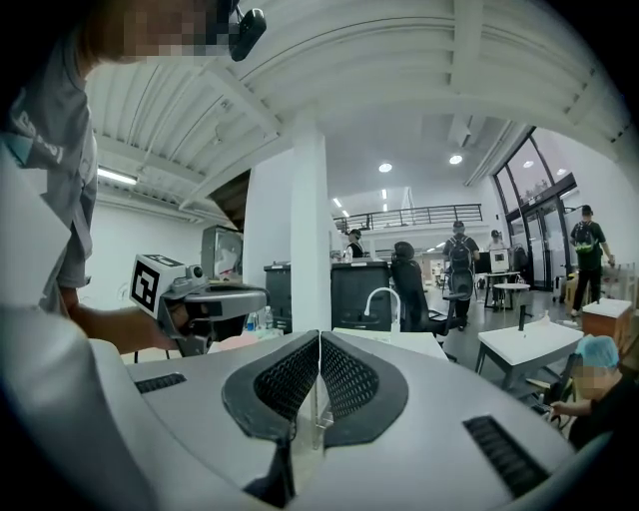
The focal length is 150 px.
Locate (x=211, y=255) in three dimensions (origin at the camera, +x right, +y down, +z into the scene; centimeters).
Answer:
(-167.4, -1.6, 202.8)

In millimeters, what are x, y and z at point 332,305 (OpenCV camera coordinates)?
(117, 450, 1346)

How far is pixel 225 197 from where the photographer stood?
2462 millimetres

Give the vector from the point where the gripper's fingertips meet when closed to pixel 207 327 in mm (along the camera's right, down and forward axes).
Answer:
(-150, 45, 63)

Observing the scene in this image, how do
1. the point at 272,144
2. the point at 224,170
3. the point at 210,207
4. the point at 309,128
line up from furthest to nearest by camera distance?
the point at 210,207 → the point at 224,170 → the point at 272,144 → the point at 309,128

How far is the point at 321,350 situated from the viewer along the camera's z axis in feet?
0.328

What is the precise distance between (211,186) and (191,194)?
1.911ft

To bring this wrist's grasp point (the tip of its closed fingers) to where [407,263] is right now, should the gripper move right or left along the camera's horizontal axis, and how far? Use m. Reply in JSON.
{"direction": "right", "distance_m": 0.735}

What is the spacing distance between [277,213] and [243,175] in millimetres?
850

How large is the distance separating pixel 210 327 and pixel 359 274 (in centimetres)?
123.0

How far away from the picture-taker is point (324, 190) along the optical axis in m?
1.206

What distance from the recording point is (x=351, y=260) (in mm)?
1298

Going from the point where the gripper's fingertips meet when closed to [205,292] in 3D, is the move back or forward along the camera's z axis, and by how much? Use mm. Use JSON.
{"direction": "forward", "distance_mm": 59}

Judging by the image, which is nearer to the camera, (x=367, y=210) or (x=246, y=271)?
(x=246, y=271)

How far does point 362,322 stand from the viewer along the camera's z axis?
1.241 m

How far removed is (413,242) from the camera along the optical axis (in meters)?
5.635

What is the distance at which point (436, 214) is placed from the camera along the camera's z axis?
17.237ft

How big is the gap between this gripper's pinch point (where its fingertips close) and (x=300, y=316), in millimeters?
980

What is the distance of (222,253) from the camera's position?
2128mm

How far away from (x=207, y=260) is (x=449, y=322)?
10.187 ft

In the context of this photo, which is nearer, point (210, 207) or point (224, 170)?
point (224, 170)

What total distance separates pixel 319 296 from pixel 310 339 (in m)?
0.913

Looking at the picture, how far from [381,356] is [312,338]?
0.050 meters

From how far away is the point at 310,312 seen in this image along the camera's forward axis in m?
0.980

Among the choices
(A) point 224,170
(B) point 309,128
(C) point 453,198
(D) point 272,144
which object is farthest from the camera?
(C) point 453,198

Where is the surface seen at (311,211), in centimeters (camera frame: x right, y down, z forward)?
(-6.5, -32.5, 103.9)

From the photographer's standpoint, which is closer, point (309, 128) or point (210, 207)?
point (309, 128)
